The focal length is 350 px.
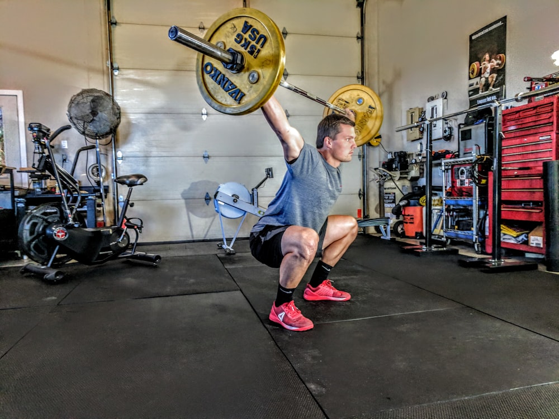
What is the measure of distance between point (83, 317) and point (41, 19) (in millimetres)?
4599

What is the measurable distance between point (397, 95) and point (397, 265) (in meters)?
3.52

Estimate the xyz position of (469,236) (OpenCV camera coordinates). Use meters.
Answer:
(2.05, 0.29, 3.80)

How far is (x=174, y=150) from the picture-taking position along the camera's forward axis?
5.02 m

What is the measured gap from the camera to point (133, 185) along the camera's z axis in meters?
3.25

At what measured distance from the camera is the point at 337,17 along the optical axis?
17.9 feet

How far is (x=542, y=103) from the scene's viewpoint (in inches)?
119

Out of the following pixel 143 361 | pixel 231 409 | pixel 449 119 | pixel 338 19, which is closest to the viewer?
pixel 231 409

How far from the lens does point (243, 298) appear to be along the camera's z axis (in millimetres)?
2193

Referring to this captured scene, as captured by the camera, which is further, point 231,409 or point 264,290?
point 264,290

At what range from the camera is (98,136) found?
4.22 metres

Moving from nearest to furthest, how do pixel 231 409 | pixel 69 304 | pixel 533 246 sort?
1. pixel 231 409
2. pixel 69 304
3. pixel 533 246

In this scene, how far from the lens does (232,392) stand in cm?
112

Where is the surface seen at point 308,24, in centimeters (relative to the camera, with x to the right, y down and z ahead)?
(43, -280, 533)

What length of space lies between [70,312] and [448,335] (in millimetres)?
1957

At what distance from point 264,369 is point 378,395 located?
0.40 metres

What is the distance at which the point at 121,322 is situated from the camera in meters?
1.80

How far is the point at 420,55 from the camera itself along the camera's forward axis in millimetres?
5117

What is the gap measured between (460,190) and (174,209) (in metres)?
3.71

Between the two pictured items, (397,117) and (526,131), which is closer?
(526,131)

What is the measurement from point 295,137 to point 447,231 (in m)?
3.15

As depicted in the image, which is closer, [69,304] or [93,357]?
[93,357]

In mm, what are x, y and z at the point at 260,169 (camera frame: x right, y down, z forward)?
(-280, -598, 5289)
